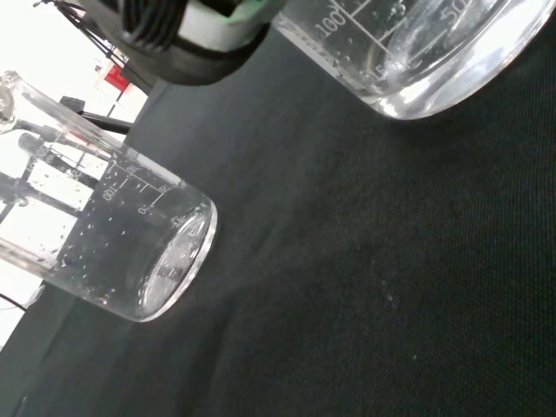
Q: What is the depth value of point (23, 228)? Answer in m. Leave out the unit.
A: 0.189
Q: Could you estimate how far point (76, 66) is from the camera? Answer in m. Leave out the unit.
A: 4.881
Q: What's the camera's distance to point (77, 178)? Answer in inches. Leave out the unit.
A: 7.7
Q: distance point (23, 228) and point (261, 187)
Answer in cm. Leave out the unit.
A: 8.6
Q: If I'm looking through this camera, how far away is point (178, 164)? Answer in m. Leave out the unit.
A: 0.343
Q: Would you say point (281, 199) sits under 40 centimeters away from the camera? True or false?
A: True
